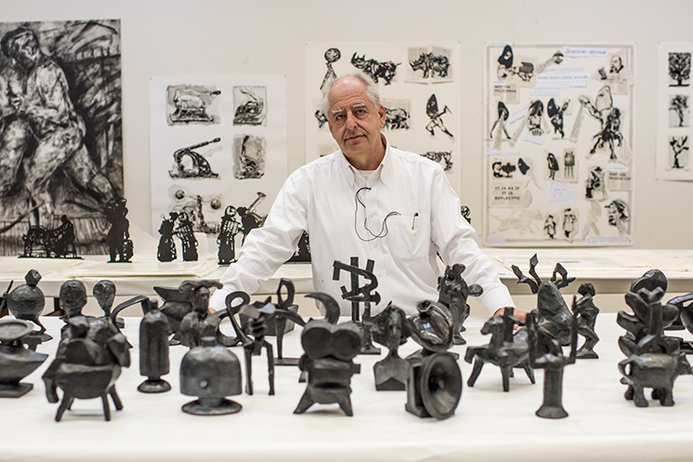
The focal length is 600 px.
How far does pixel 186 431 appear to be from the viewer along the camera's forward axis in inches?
41.4

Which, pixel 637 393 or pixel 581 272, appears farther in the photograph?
pixel 581 272

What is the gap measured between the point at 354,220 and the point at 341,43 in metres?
2.03

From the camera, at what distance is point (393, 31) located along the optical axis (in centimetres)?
417

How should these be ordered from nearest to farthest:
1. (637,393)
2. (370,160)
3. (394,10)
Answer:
(637,393) < (370,160) < (394,10)

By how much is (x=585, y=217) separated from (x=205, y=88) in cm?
283

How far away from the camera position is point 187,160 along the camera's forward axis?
4.27 meters

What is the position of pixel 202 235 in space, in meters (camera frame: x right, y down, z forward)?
(-0.91, 0.03, 3.78)

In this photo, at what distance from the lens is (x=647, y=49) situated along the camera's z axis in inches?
165

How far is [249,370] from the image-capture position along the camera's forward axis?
128cm

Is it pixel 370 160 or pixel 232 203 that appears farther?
pixel 232 203

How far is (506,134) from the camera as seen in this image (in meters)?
4.21

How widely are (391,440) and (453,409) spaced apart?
166 millimetres

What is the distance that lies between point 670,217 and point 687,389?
11.1 feet

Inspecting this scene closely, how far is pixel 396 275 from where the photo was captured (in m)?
2.58

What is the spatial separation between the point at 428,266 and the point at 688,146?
2710mm

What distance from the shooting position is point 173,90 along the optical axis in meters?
4.23

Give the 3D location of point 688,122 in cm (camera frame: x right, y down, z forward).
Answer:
(240, -76, 422)

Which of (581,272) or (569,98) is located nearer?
(581,272)

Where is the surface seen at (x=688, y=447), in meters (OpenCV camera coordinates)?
(0.58, 0.36, 1.01)

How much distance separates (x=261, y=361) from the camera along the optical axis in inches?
61.0

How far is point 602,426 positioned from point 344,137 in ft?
5.51

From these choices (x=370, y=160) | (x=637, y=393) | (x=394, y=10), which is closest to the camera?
(x=637, y=393)
